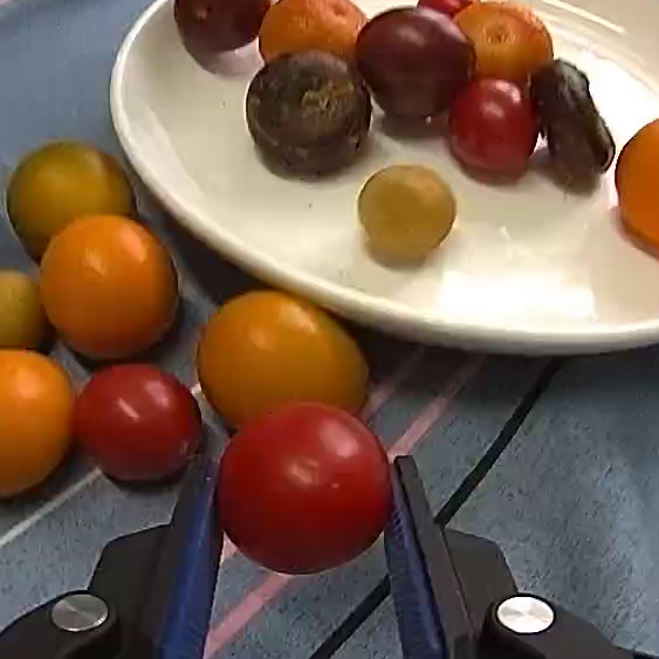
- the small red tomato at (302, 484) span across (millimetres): 28
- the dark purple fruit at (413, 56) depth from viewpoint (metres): 0.229
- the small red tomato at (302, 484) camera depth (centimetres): 10.8
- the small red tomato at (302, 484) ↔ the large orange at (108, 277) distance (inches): 3.6
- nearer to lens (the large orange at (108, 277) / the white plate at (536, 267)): large orange
